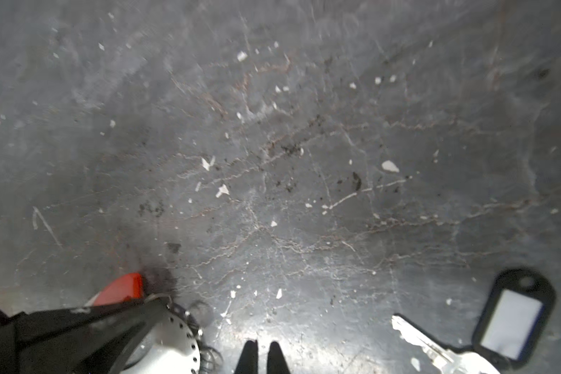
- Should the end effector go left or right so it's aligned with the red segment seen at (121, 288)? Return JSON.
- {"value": "left"}
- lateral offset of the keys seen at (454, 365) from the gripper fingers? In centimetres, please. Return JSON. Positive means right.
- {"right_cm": 10.4}
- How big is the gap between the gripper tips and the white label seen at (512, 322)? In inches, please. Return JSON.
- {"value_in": 5.0}
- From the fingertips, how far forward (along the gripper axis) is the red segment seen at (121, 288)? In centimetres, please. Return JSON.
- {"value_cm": 9.8}
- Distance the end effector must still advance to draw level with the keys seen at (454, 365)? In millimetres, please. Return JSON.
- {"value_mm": 18}
